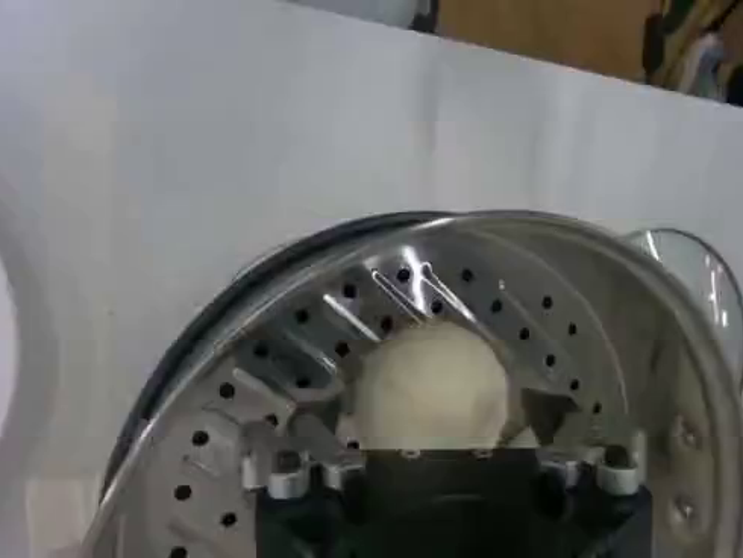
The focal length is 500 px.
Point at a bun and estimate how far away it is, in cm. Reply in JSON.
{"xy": [431, 393], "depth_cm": 20.4}
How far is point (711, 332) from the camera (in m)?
0.227
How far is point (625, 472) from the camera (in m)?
0.123
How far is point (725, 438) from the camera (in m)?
0.245
